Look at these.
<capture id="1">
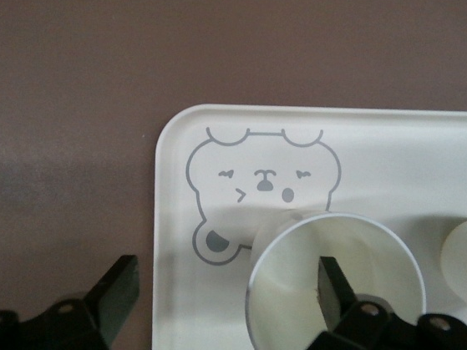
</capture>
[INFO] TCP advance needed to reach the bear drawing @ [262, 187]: 5.5 cm
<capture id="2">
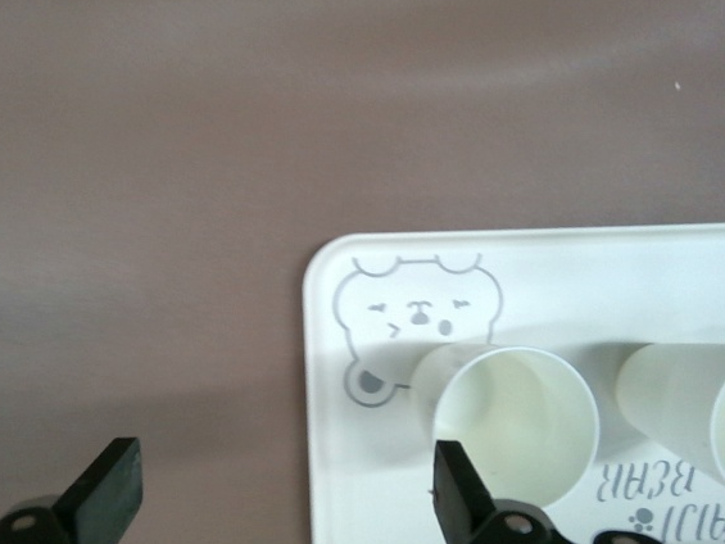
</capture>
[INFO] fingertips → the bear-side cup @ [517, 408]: 18.6 cm
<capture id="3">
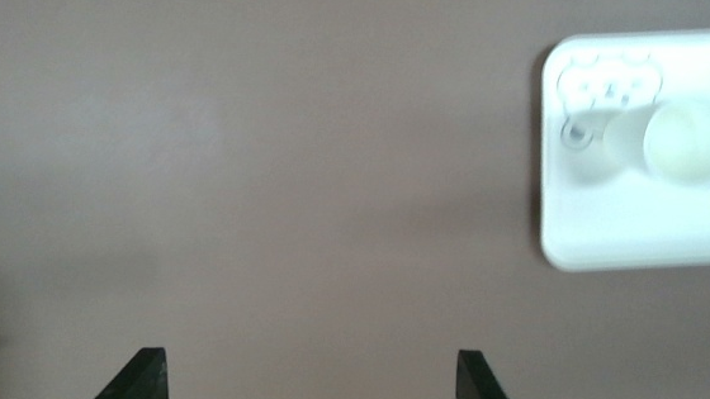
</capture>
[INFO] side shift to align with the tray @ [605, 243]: right: 27.2 cm
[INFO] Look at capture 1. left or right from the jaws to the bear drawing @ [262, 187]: right
